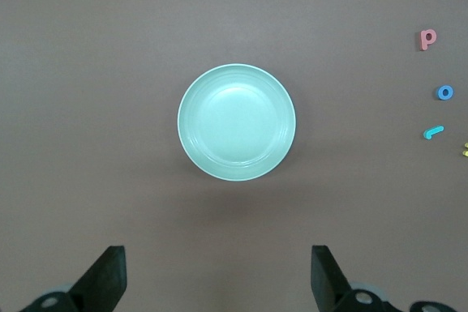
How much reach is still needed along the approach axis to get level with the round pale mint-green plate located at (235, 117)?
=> About 384 millimetres
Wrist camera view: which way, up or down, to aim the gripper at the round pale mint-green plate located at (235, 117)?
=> Up
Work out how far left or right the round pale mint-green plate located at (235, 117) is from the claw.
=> Right by 3 millimetres
